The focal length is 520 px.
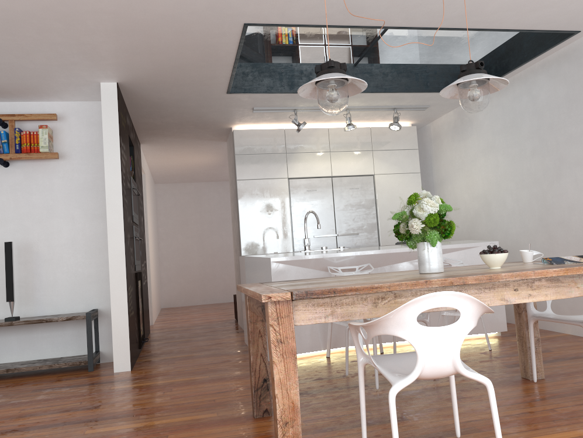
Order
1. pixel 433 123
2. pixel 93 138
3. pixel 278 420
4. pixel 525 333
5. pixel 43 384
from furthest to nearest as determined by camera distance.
pixel 433 123, pixel 93 138, pixel 43 384, pixel 525 333, pixel 278 420

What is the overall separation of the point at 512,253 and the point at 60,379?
14.6 ft

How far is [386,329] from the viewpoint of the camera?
1.98m

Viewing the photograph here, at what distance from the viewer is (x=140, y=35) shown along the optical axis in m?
3.68

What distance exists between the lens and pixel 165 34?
12.1 ft

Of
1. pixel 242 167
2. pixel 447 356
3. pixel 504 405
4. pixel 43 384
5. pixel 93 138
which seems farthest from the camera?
pixel 242 167

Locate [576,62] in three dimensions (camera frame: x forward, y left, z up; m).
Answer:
(4.37, -2.40, 1.32)

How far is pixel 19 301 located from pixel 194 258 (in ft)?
19.2

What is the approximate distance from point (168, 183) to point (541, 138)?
7.55 m

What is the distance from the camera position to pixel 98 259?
4944mm

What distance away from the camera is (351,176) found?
21.8 feet

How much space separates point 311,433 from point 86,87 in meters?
3.62

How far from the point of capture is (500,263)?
8.96 feet

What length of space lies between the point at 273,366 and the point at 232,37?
260 centimetres

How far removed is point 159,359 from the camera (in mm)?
4856

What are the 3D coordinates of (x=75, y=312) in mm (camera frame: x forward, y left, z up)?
(4865, 2028, -880)

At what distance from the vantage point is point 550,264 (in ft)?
9.15

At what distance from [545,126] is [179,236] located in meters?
7.50

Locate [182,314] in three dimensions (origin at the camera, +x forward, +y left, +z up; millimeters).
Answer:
(8811, 1847, -1624)

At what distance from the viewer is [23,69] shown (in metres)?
4.14

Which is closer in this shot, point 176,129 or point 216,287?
point 176,129

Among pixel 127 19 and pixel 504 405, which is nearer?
pixel 504 405

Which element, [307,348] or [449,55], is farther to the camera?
[449,55]
